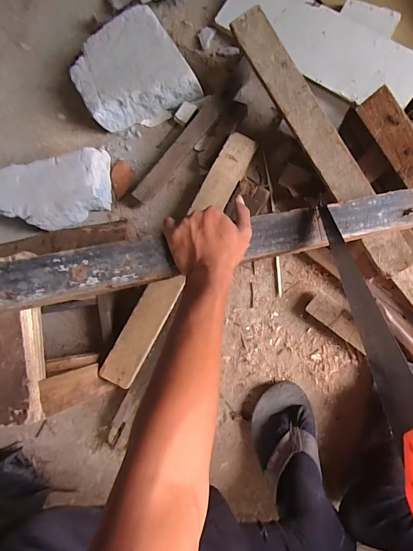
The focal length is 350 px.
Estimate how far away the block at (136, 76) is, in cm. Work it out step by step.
Edges: (101, 28), (158, 120)
True size ≈ 21.0 cm
Size in the image = sqrt((158 - 101)^2 + (120 - 28)^2) = 108 px
Distance = focal length * true size / size in the image = 350 * 21.0 / 108 = 68.1 cm
